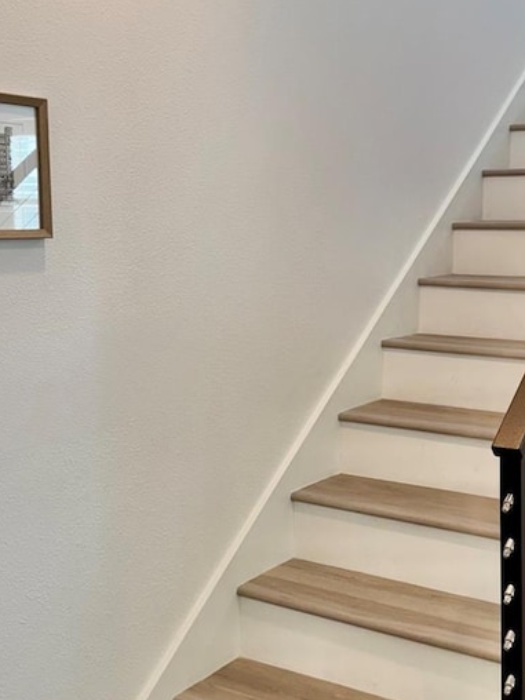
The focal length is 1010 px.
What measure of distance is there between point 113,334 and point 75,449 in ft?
0.86

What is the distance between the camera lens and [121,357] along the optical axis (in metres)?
2.24

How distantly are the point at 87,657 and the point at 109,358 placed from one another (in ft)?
2.10

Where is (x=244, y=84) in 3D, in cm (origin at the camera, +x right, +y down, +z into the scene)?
(-4, -66, 254)

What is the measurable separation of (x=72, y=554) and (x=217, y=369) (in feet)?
1.95

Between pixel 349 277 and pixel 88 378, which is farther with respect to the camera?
pixel 349 277

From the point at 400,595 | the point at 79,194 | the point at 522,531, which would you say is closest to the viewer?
the point at 522,531

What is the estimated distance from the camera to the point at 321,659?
8.07 ft

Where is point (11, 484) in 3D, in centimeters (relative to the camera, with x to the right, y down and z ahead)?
(-49, 26, 201)

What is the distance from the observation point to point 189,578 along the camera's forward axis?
2482 millimetres

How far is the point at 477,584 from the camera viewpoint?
2455 millimetres

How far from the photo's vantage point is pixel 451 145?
11.5 feet

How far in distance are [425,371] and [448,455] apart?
0.38 meters

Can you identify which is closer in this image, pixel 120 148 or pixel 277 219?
pixel 120 148

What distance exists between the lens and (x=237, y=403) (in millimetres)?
2598

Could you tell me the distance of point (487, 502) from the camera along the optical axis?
2.64 meters

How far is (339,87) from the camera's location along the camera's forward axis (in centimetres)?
292

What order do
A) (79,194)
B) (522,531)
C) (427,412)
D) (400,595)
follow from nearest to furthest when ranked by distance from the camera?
(522,531), (79,194), (400,595), (427,412)

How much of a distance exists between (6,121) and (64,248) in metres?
0.28

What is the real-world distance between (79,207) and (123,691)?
108 centimetres

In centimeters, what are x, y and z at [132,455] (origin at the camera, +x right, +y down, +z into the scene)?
(-29, 23, 229)

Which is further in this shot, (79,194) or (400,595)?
(400,595)

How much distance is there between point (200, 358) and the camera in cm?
246
